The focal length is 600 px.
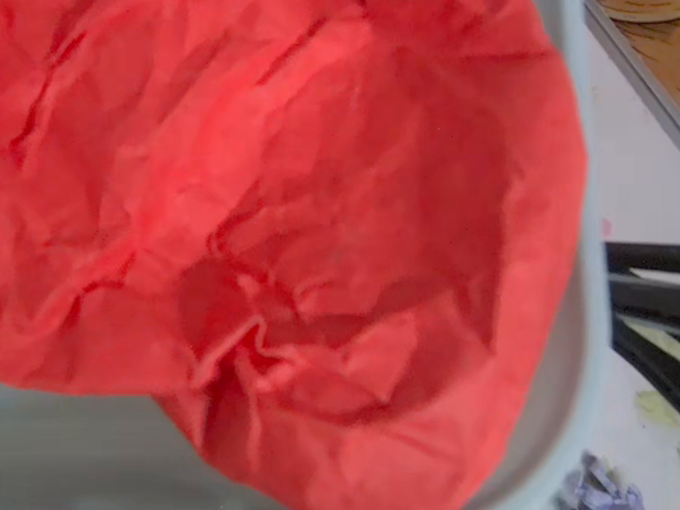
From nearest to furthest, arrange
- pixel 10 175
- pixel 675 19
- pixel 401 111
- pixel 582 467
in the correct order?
pixel 10 175
pixel 401 111
pixel 582 467
pixel 675 19

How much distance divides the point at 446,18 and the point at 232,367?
5.8 cm

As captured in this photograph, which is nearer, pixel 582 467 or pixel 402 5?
pixel 402 5

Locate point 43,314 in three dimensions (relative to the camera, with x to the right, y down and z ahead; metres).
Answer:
(-0.036, 0.007, 0.068)

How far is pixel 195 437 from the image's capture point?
0.251 ft

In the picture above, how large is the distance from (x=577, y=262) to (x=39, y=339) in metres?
0.074

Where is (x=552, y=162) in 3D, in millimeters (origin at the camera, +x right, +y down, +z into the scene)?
(26, -12, 91)

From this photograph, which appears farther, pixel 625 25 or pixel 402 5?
pixel 625 25

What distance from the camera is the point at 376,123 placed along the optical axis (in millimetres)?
93

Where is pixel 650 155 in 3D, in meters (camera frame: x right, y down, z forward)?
(0.255, -0.085, 0.632)

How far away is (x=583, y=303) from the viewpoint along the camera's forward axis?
0.320 feet

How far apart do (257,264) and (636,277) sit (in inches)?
8.79

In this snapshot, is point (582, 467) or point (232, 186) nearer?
point (232, 186)

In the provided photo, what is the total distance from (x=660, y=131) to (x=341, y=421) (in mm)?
646

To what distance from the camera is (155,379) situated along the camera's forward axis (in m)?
0.073

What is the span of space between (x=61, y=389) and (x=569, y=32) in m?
0.084

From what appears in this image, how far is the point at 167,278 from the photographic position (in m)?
0.077

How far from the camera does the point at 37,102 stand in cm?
7.1

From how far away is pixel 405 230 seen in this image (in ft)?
0.292

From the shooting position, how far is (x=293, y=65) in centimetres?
8.9

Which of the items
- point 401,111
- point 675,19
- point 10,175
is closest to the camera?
point 10,175

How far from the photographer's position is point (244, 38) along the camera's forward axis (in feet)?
0.276

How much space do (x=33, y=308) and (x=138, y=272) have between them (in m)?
0.014
